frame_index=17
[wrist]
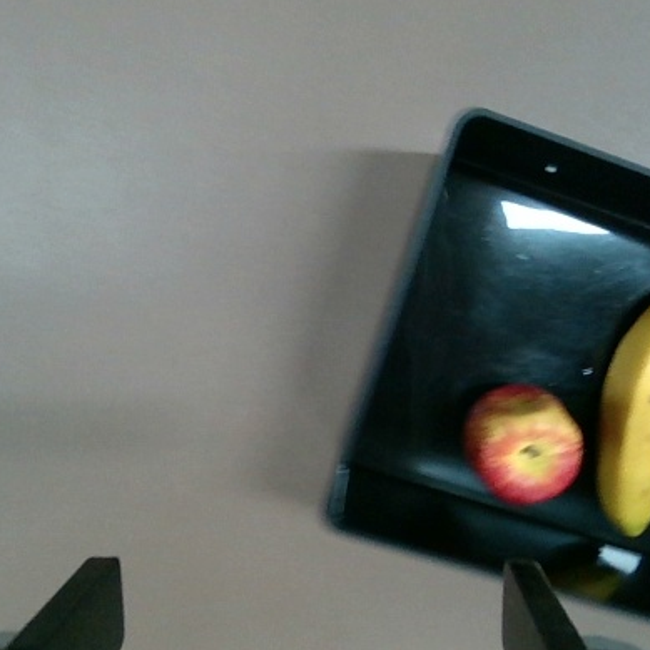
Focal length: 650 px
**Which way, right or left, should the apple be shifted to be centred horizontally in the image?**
left

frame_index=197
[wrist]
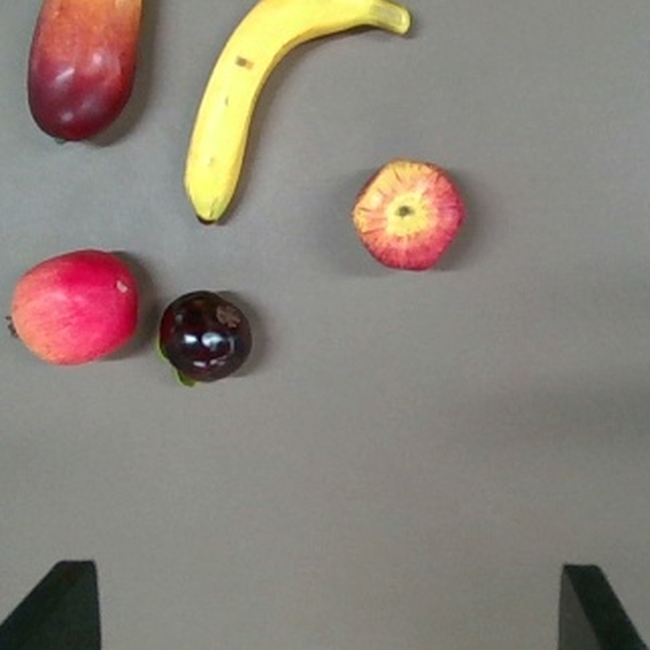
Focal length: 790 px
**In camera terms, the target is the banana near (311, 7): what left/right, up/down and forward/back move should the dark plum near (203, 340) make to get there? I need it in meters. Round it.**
0.07 meters to the right / 0.21 meters up / 0.01 meters back

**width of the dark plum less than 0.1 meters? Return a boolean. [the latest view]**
true

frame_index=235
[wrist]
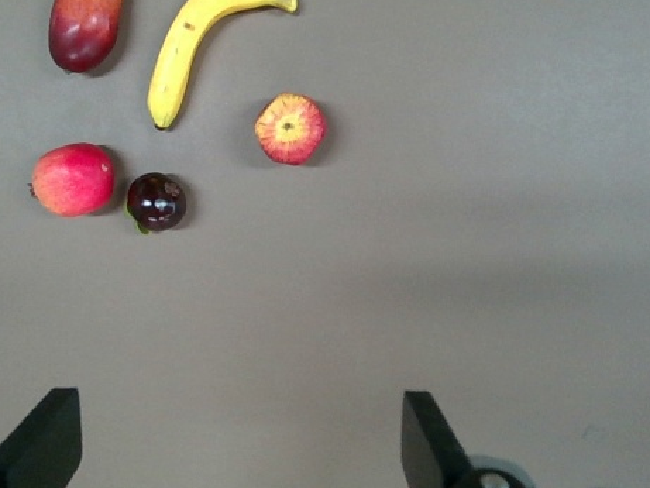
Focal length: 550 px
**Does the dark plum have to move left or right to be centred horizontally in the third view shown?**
right

